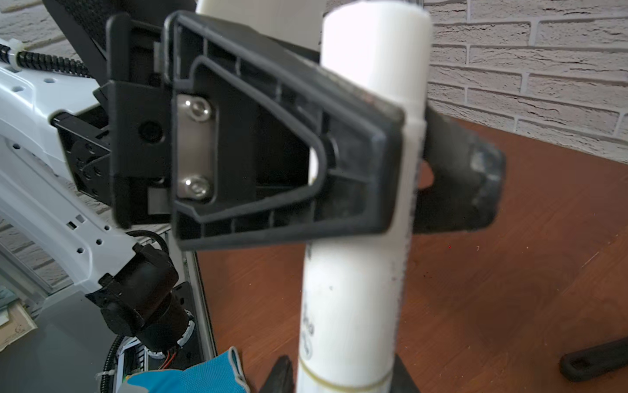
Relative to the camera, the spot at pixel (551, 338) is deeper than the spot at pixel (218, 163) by 21.4 centimetres.
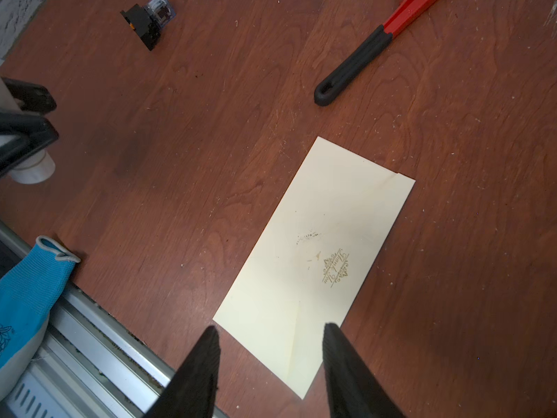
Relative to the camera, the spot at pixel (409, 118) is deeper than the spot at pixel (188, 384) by 19.4 centimetres.
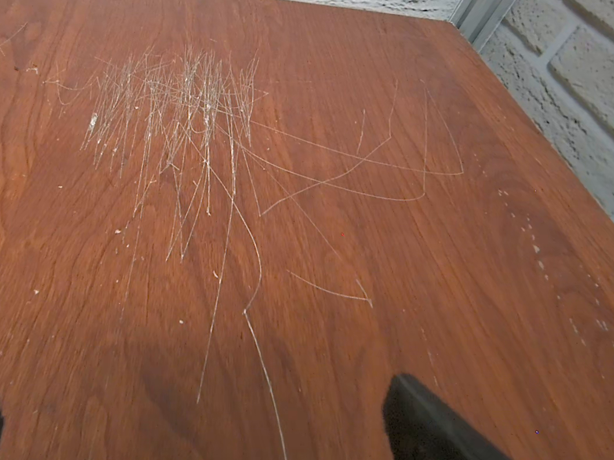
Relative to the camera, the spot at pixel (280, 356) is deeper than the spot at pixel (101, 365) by 3.4 centimetres.
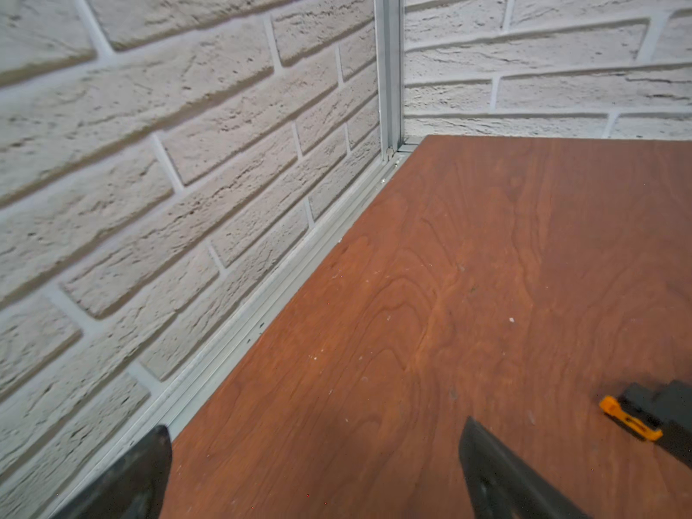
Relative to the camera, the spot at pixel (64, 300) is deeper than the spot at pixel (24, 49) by 3.7 centimetres.
